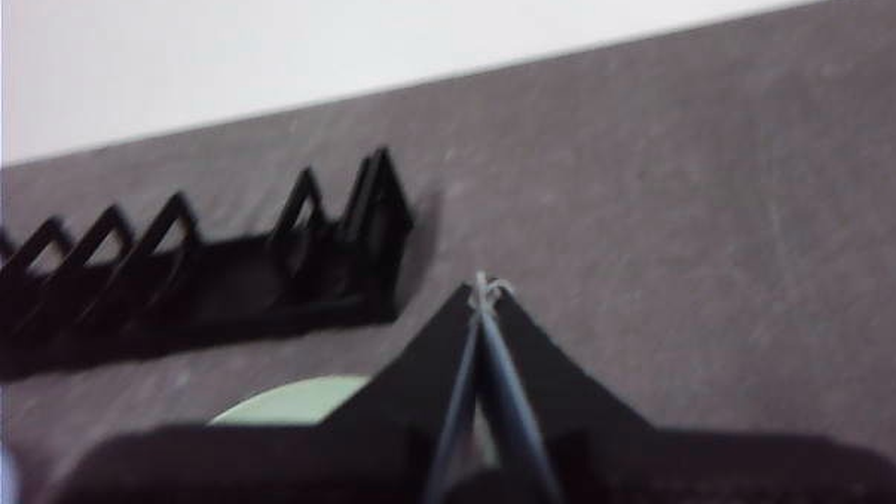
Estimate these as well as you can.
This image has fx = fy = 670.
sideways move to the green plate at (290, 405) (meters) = left: 0.115
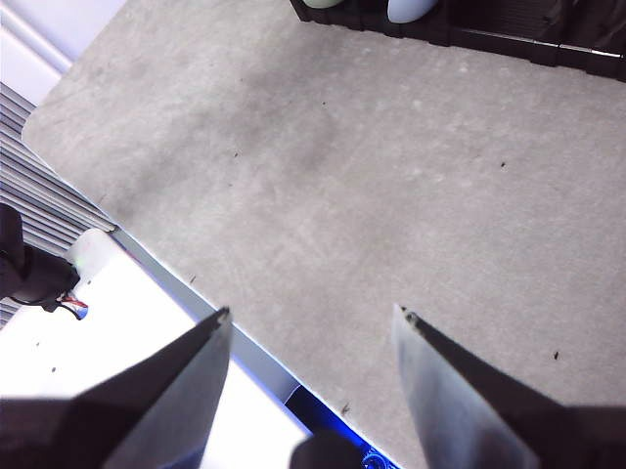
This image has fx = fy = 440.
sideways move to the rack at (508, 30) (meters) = right: 0.181
